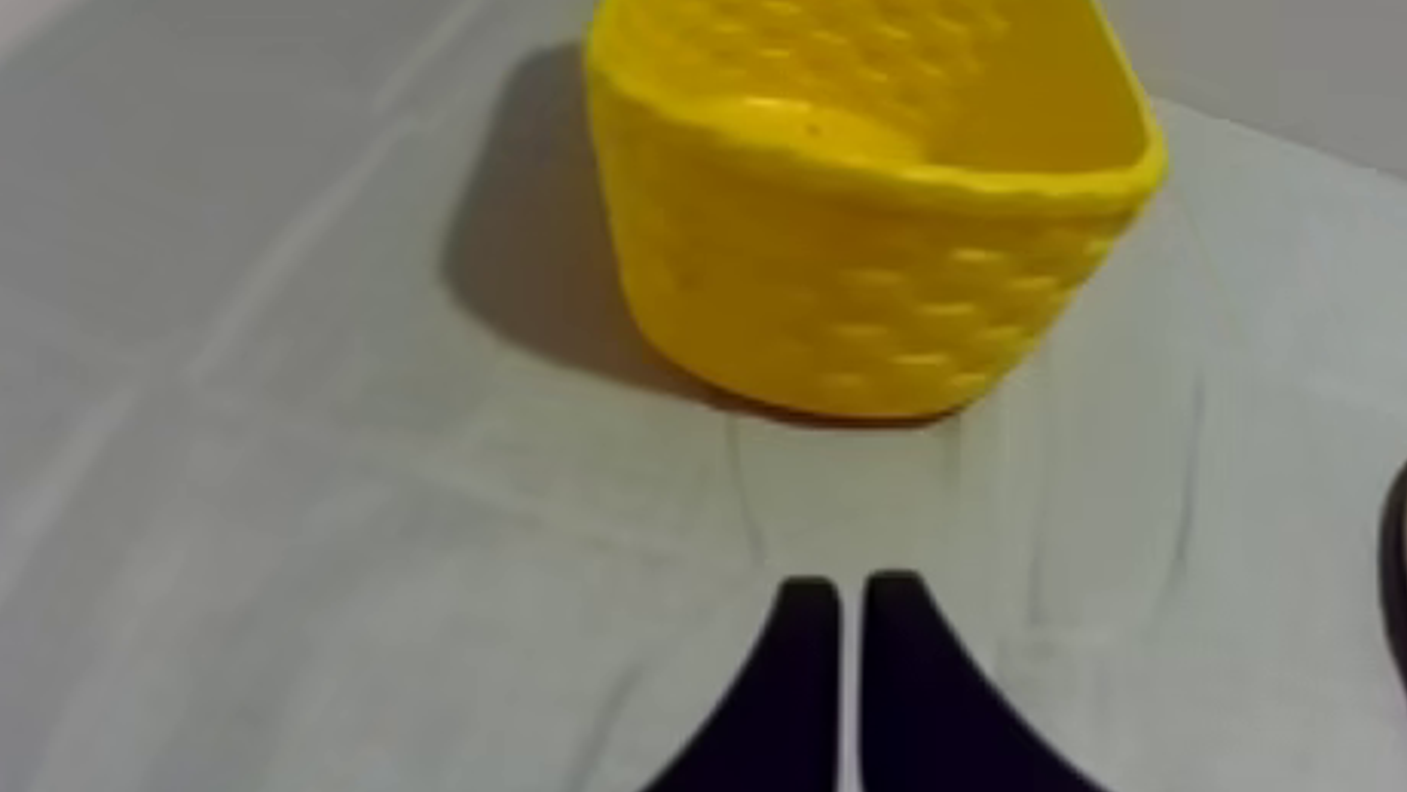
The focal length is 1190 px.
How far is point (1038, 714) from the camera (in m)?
0.340
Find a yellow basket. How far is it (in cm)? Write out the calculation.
Pixel: (854, 243)
Edges: (588, 65), (1109, 245)
Size in the image = √((1109 - 588)² + (245 - 65)²) = 551 px
True size ≈ 16.9 cm
Distance from the camera = focal length · true size / size in the image = 1190 · 16.9 / 551 = 36.5 cm
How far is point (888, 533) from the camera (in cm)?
38.4
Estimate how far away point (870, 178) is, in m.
0.327
